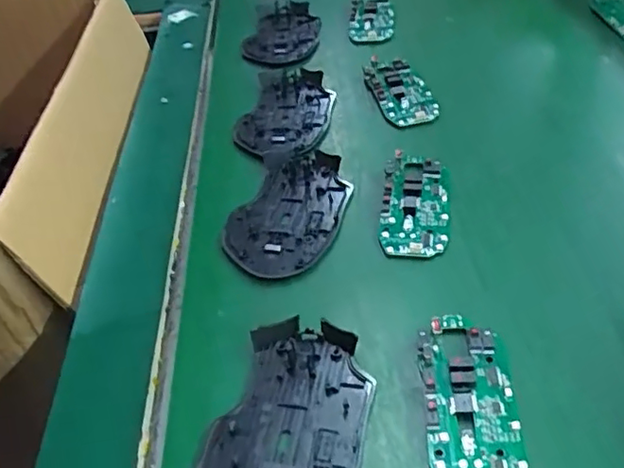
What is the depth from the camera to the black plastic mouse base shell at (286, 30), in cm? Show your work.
Edges: (242, 42), (319, 42)
Physical size parallel to the image plane: about 7.7 cm
Size in pixels = 319 - 242 = 77 px
Focal length: about 590 px
Depth = focal length * physical size / size in pixels = 590 * 7.7 / 77 = 59.0 cm
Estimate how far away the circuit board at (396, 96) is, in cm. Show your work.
Edges: (374, 56), (415, 126)
Physical size parallel to the image plane: about 7.0 cm
Size in pixels = sqrt((415 - 374)^2 + (126 - 56)^2) = 81 px
Depth = focal length * physical size / size in pixels = 590 * 7.0 / 81 = 51.0 cm
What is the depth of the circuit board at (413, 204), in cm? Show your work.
Edges: (401, 151), (401, 257)
Physical size parallel to the image plane: about 7.1 cm
Size in pixels = 257 - 151 = 106 px
Depth = focal length * physical size / size in pixels = 590 * 7.1 / 106 = 39.5 cm
